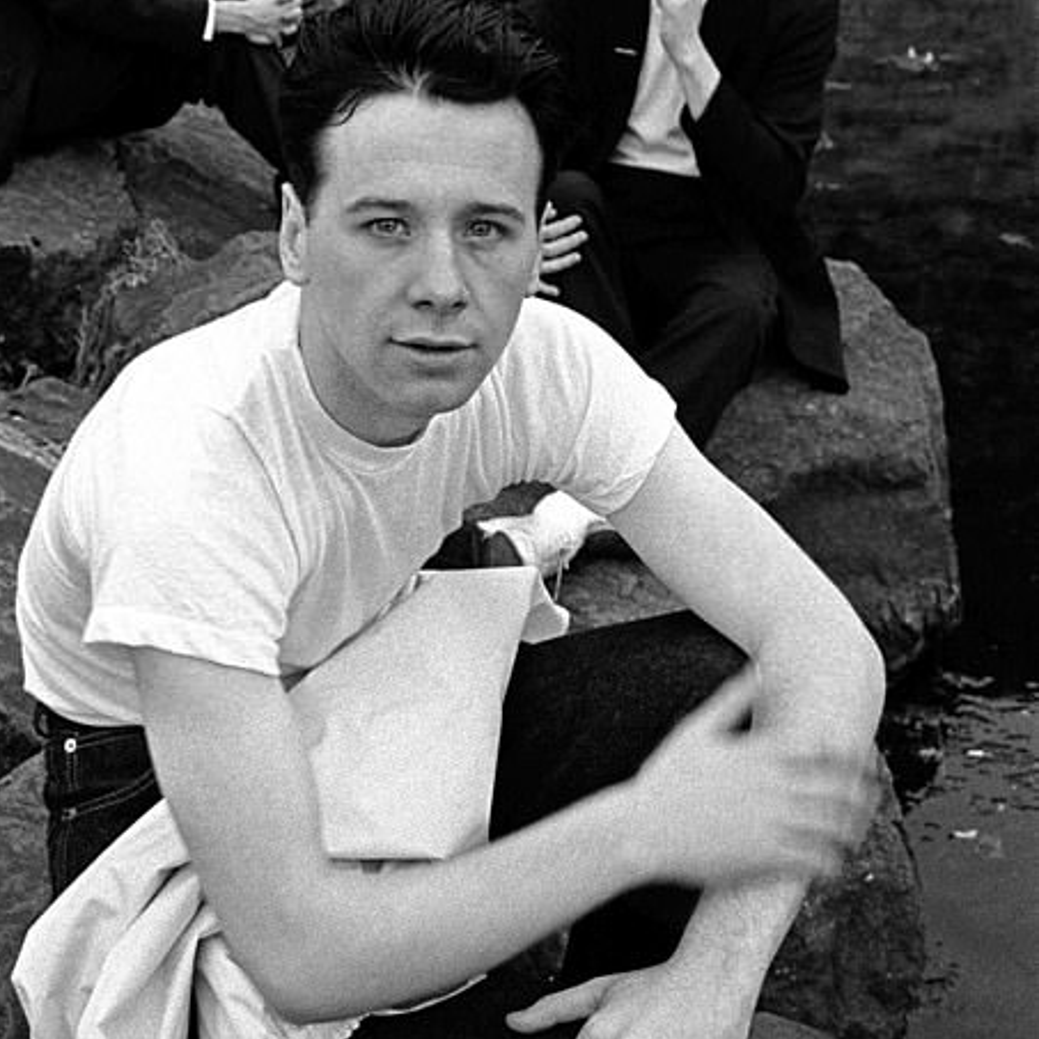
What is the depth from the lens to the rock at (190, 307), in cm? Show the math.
Edge pixels: (95, 353), (276, 250)
Actual size across the line of sight ~ 37.8 cm
Size in the image = sqrt((276 - 95)**2 + (353 - 250)**2) = 208 px
Focal length ~ 2310 px
Distance from the camera = focal length * actual size / size in the image = 2310 * 37.8 / 208 = 419.8 cm
